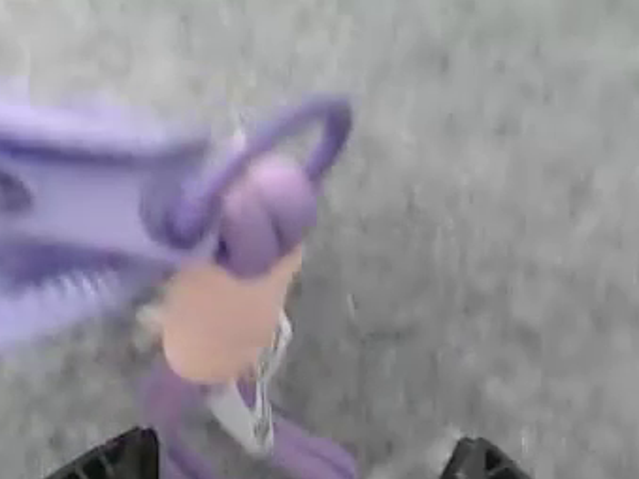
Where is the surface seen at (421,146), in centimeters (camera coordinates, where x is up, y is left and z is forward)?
(2.7, -2.9, 25.6)

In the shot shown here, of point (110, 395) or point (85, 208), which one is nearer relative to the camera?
point (85, 208)

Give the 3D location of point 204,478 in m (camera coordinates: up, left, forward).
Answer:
(-0.059, 0.028, 0.206)

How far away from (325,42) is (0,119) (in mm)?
219

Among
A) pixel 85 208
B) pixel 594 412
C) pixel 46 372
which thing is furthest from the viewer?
pixel 46 372

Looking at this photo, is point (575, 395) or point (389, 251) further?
point (389, 251)

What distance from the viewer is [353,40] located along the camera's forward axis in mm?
282

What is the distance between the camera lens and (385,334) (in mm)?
225

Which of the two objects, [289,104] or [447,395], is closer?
[447,395]

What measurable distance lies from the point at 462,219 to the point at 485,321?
1.25 inches

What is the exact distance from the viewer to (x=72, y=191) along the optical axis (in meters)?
0.080

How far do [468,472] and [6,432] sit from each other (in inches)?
5.72

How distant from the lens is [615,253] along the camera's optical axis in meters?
0.230

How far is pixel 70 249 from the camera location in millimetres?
81

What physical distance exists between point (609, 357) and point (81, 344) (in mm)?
139

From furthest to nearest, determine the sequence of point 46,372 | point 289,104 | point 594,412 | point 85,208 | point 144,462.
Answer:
1. point 289,104
2. point 46,372
3. point 594,412
4. point 144,462
5. point 85,208

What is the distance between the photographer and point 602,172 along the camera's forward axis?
0.244 metres

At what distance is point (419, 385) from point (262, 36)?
0.133m

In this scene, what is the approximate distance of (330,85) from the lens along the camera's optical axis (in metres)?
0.273

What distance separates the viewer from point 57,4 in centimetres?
30.9

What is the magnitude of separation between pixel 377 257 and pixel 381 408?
0.044 m

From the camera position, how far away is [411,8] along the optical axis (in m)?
0.286

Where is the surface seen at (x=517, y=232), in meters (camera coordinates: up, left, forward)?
(0.001, -0.053, 0.237)
